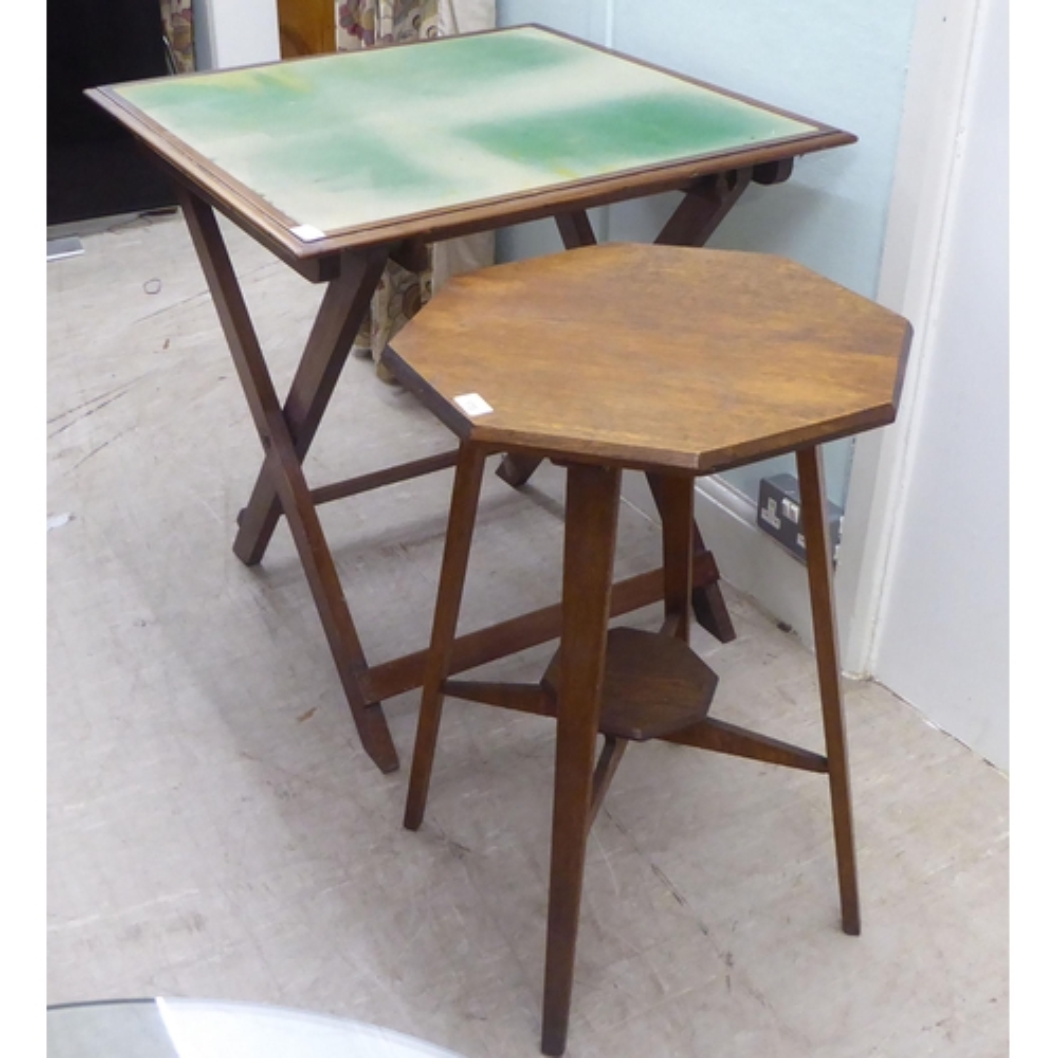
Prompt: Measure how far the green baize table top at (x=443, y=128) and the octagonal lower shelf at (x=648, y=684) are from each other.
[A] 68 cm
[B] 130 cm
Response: [A] 68 cm

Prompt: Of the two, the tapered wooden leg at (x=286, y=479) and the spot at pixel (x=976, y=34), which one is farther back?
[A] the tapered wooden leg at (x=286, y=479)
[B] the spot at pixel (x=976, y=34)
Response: [A] the tapered wooden leg at (x=286, y=479)

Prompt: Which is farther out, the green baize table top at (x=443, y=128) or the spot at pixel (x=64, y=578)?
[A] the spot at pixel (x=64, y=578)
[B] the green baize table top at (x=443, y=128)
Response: [A] the spot at pixel (x=64, y=578)

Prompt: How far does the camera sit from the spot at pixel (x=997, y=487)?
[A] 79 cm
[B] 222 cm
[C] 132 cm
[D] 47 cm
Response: [B] 222 cm

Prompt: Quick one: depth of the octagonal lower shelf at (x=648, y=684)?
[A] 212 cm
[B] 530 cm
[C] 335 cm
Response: [A] 212 cm

